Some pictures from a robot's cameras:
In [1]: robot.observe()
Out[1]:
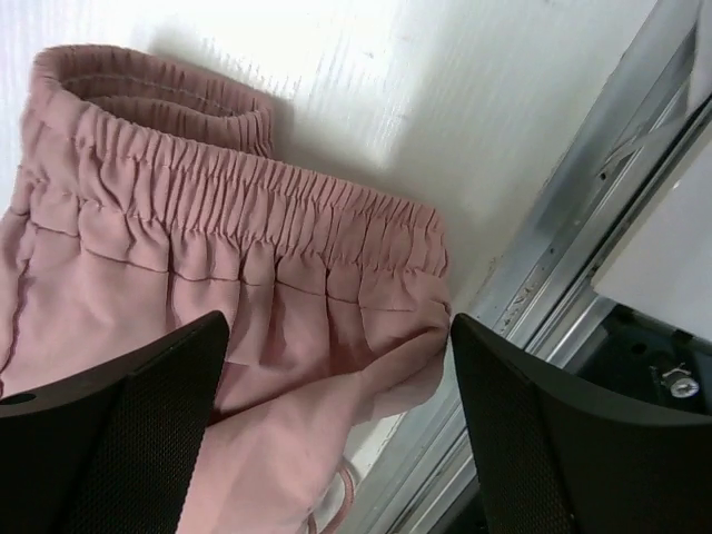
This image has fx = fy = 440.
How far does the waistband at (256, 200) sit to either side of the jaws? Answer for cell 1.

2.8 centimetres to the left

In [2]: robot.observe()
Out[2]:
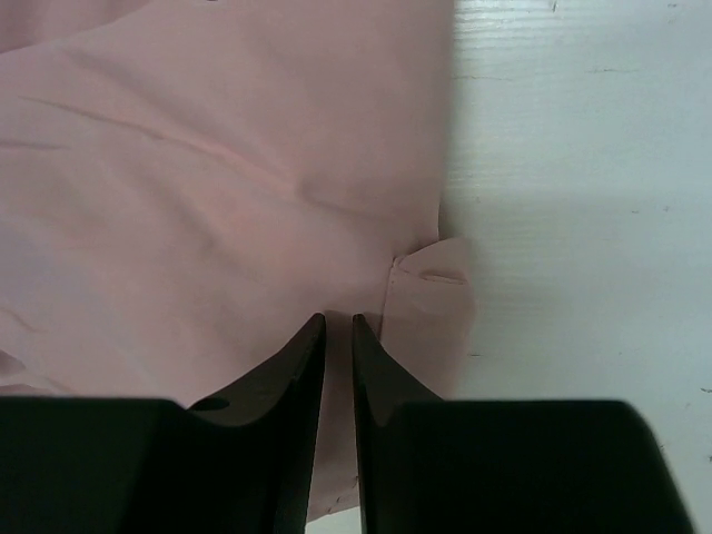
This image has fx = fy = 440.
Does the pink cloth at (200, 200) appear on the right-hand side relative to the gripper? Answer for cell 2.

nope

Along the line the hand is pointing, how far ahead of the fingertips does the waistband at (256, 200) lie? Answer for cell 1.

~3.1 centimetres

